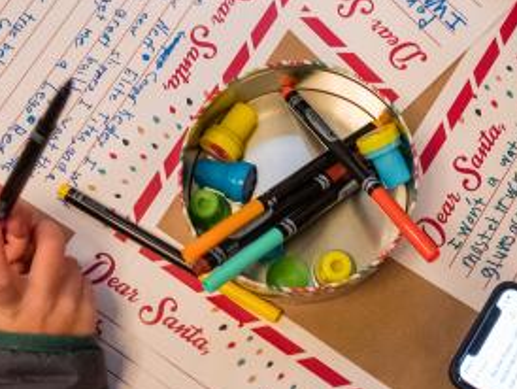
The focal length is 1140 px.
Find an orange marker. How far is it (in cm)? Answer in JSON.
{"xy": [359, 172], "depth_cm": 65.2}
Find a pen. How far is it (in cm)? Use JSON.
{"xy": [161, 250], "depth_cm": 67.0}
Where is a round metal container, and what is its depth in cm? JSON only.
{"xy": [297, 152], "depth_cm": 68.3}
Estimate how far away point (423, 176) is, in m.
0.696
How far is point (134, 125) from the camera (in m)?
0.698
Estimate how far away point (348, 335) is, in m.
0.672
